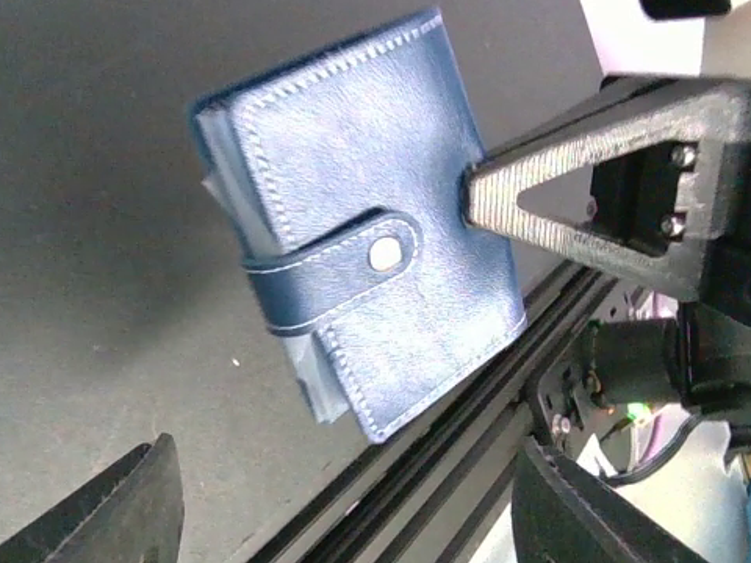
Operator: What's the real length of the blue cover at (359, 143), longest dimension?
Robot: 10.8cm
